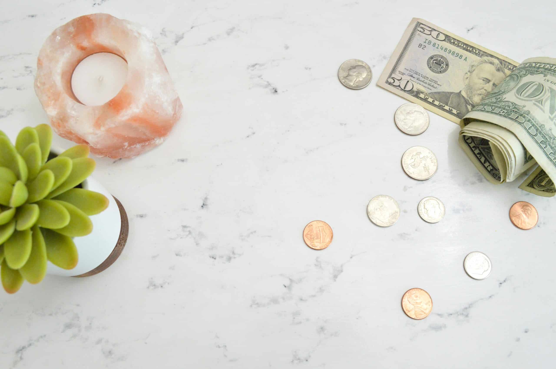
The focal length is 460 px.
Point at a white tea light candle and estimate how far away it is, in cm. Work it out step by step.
Pixel: (99, 78)
Edges: (75, 96), (123, 59)
Apparent size = √((123 − 75)² + (96 − 59)²) = 61 px
Physical size ≈ 3.8 cm
Distance from the camera = focal length × physical size ÷ apparent size = 460 × 3.8 ÷ 61 = 28.7 cm
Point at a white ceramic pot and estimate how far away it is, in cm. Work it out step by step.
Pixel: (99, 238)
Edges: (87, 276), (108, 192)
Apparent size = √((108 − 87)² + (276 − 192)²) = 87 px
Physical size ≈ 4.9 cm
Distance from the camera = focal length × physical size ÷ apparent size = 460 × 4.9 ÷ 87 = 25.9 cm
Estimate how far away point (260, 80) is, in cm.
33.2
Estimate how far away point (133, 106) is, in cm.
27.2
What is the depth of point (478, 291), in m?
0.30
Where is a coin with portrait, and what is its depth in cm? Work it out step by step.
Pixel: (419, 162)
Edges: (403, 155), (436, 171)
Apparent size = √((436 − 403)² + (171 − 155)²) = 37 px
Physical size ≈ 2.5 cm
Distance from the camera = focal length × physical size ÷ apparent size = 460 × 2.5 ÷ 37 = 31.1 cm
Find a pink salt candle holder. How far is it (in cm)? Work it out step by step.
Pixel: (129, 104)
Edges: (54, 30), (161, 142)
Apparent size = √((161 − 54)² + (142 − 30)²) = 155 px
Physical size ≈ 9.4 cm
Distance from the camera = focal length × physical size ÷ apparent size = 460 × 9.4 ÷ 155 = 27.9 cm
